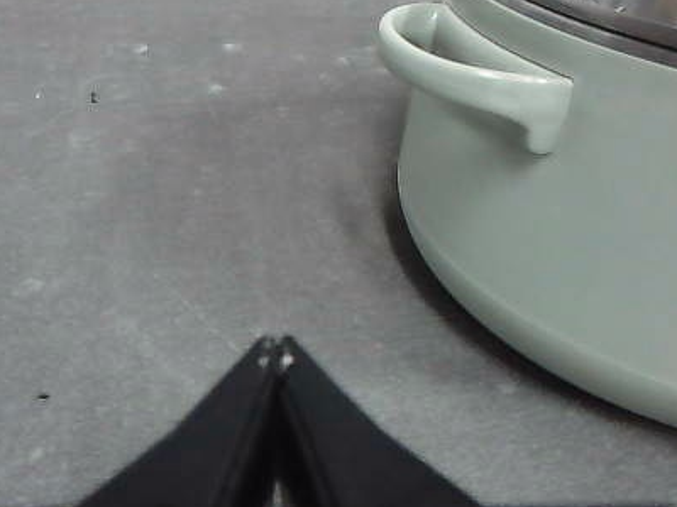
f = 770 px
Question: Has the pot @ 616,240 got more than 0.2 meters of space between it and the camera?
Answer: Yes

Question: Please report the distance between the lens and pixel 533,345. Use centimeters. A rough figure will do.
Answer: 28 centimeters

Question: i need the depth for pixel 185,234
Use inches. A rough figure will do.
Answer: 14 inches

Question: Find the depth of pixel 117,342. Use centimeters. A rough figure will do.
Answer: 29 centimeters

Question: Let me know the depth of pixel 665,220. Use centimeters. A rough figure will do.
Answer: 22 centimeters

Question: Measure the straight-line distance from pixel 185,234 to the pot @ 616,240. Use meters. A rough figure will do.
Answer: 0.19 meters

